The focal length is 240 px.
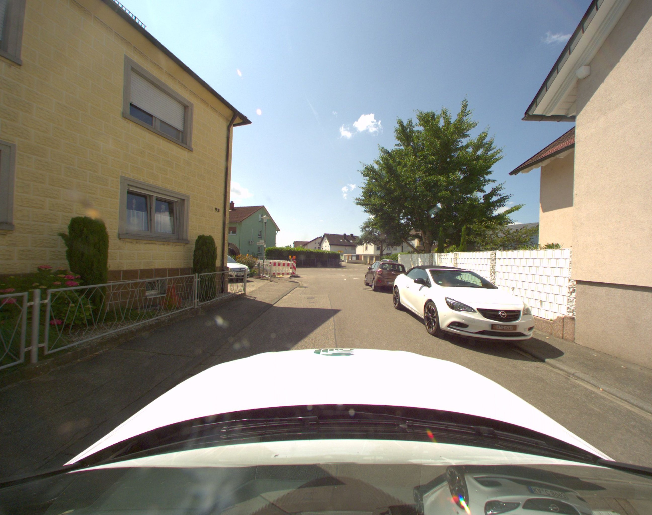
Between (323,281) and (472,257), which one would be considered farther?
(323,281)

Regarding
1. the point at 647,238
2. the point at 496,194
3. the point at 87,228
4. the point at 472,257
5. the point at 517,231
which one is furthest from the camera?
the point at 496,194

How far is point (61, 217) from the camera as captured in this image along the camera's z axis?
16.0 ft

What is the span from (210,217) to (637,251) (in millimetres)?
10263

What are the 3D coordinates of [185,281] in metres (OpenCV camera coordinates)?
(-4.51, 0.78, 7.57)

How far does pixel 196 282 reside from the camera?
288 inches

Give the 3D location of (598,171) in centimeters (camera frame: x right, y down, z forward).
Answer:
(495, -153, 450)

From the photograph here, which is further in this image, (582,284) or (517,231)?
(517,231)

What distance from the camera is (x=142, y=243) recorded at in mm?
6314

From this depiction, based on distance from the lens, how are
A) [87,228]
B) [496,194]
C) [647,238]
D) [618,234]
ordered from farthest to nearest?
[496,194] > [87,228] > [618,234] > [647,238]

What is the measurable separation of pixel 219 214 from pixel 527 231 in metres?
12.6

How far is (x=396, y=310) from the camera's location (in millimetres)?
7518

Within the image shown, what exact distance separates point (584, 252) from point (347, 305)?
18.2 ft

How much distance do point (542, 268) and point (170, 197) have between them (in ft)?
33.3

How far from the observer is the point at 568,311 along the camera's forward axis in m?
5.21

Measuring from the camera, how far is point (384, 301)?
8.91 metres

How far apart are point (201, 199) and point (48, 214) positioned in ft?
12.3

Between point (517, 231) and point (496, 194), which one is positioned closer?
point (517, 231)

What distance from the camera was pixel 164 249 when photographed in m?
6.91

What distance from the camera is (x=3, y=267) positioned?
418cm

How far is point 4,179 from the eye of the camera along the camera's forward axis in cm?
419

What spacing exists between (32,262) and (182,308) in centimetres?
262

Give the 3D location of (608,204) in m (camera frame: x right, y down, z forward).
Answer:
(4.95, -0.90, 4.35)
